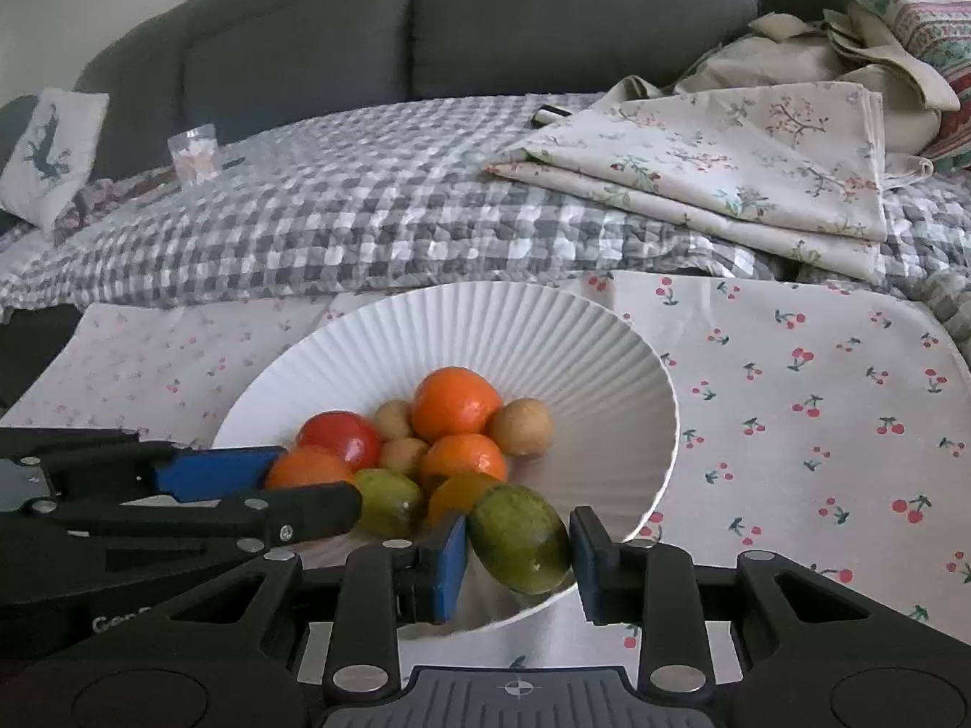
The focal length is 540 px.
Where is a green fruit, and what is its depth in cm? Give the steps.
Location: (517, 535)
Edges: (479, 499), (561, 581)
Apparent size = sqrt((561 - 479)**2 + (581 - 499)**2) = 116 px
Physical size ~ 3.0 cm
Depth = focal length * physical size / apparent size = 540 * 3.0 / 116 = 14.0 cm
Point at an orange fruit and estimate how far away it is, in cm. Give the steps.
Location: (456, 401)
Edges: (412, 409), (497, 393)
Apparent size = sqrt((497 - 412)**2 + (409 - 393)**2) = 86 px
Physical size ~ 4.0 cm
Depth = focal length * physical size / apparent size = 540 * 4.0 / 86 = 25.1 cm
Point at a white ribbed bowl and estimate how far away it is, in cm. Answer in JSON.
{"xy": [549, 345], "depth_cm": 27.9}
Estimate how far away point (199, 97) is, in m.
0.900
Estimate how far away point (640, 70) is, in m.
0.668
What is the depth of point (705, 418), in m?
0.256
